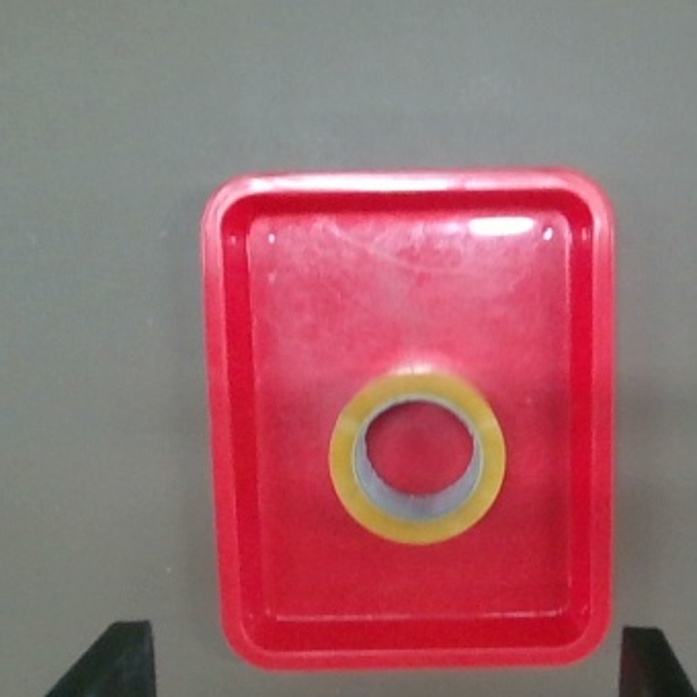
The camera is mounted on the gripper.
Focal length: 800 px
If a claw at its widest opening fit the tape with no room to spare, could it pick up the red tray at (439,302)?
No
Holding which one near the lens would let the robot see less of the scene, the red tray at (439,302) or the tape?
The red tray
